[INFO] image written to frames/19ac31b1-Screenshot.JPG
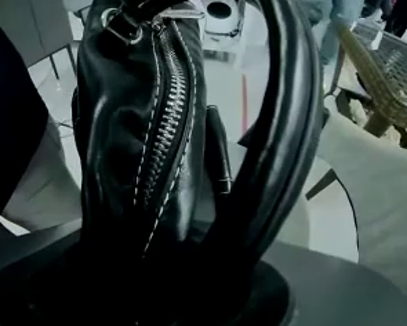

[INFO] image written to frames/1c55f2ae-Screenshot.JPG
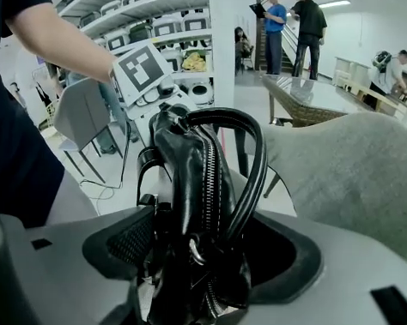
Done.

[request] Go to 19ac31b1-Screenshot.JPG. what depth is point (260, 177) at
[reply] 0.062 meters
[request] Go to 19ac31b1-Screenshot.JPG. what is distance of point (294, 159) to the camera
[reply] 0.061 meters
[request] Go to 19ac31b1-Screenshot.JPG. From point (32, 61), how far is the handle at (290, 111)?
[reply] 1.146 meters
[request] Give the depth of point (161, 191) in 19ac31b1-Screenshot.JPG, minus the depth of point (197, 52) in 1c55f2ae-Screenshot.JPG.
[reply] -1.045 meters
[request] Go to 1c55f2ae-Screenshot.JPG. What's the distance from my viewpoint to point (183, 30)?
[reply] 0.980 meters
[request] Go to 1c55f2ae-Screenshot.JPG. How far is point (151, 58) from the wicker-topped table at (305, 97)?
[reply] 0.607 meters
